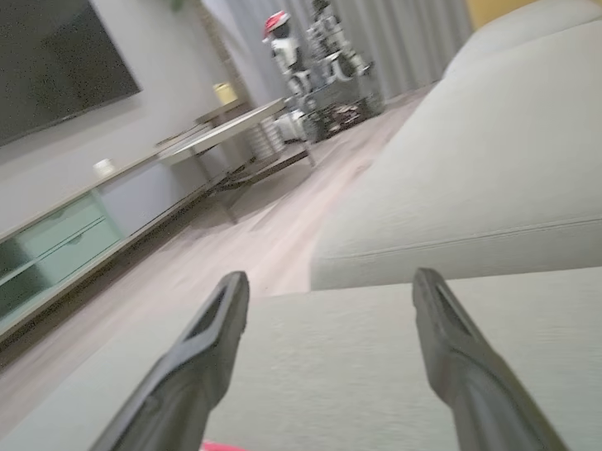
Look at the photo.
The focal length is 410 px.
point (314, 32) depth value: 3325 millimetres
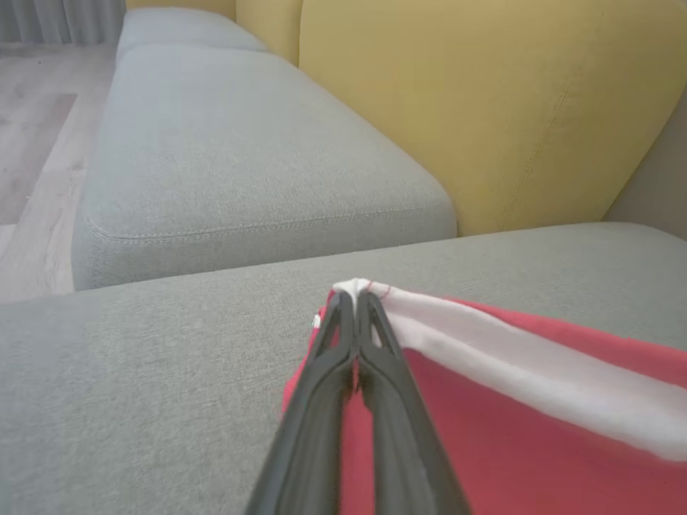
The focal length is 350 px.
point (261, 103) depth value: 728 millimetres
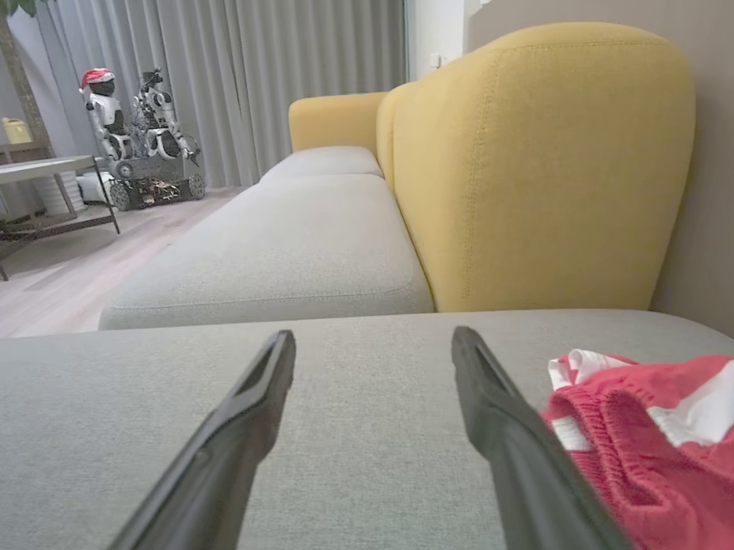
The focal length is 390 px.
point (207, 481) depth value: 62 millimetres
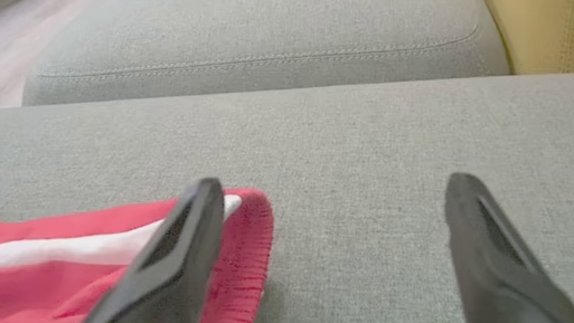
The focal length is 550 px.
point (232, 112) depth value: 398 millimetres
